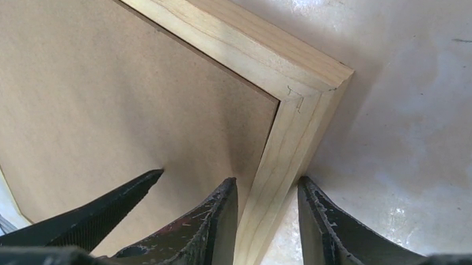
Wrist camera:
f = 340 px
Moving forward 7 centimeters along where it's aimed, does the hand stay short of the brown board at (110, 104)?
Nope.
Is the brown board at (110, 104) on the gripper's right or left side? Reply in plain English.
With the gripper as reference, the brown board at (110, 104) sits to the left.
